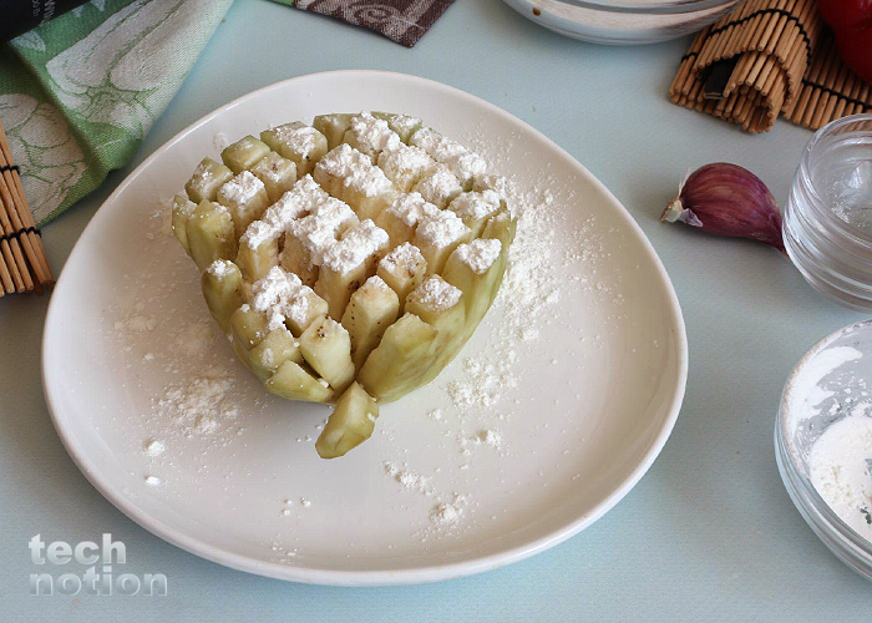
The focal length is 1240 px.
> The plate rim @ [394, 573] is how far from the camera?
40.7 centimetres
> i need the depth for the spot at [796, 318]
51.1 centimetres
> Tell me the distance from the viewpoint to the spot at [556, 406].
46.3 centimetres
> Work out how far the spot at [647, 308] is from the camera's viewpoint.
48.7 centimetres
